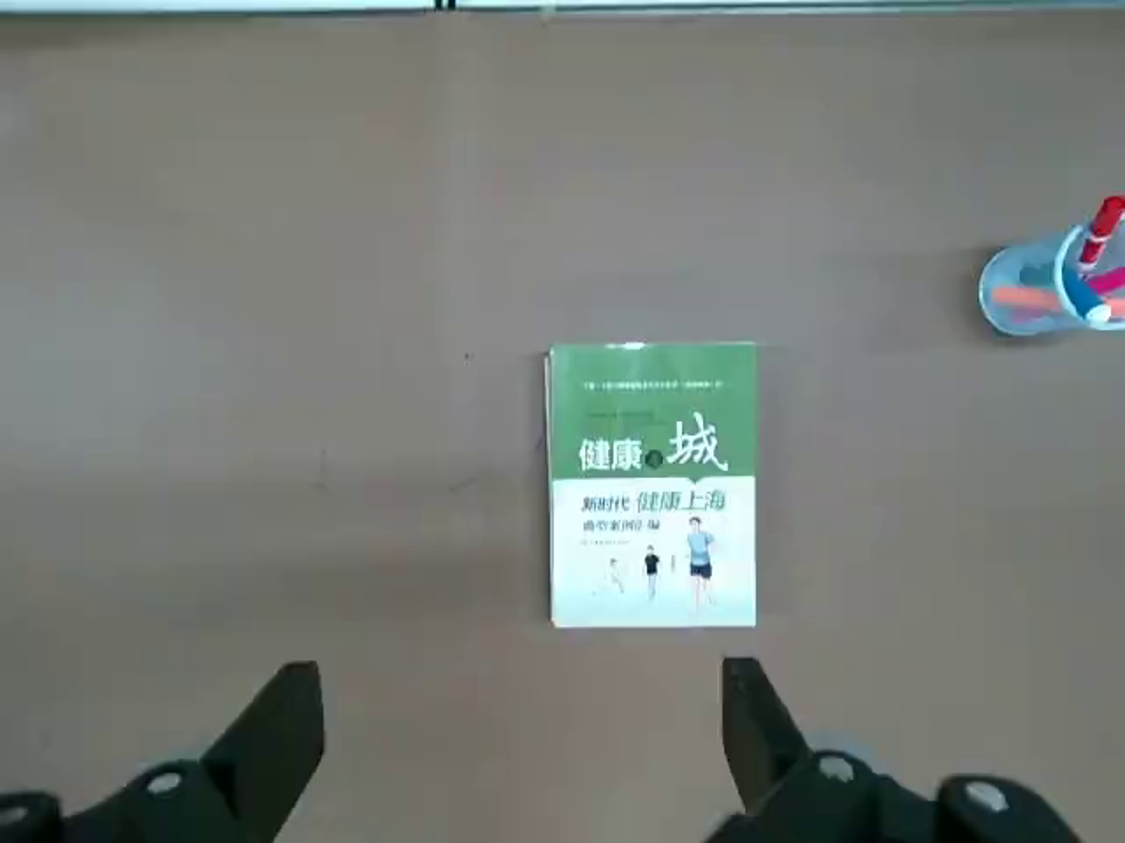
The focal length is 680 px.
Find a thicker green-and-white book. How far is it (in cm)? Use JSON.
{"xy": [651, 483], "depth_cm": 57.7}
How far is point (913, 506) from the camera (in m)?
0.623
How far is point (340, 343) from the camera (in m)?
0.607
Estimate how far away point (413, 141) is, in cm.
60.1
